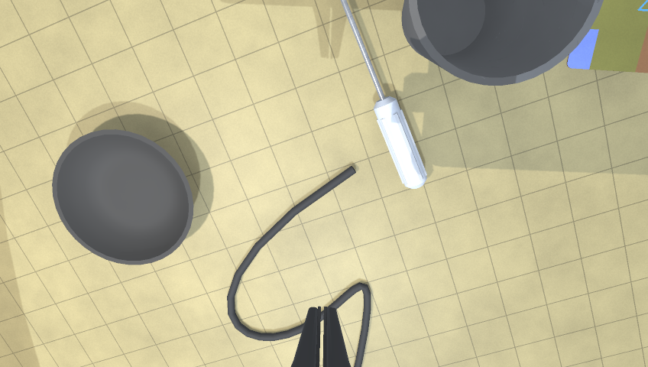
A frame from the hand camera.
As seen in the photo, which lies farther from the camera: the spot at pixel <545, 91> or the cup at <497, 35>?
The spot at pixel <545, 91>.
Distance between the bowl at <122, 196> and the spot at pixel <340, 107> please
~15.8cm.
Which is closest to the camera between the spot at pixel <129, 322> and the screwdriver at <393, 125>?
The screwdriver at <393, 125>.
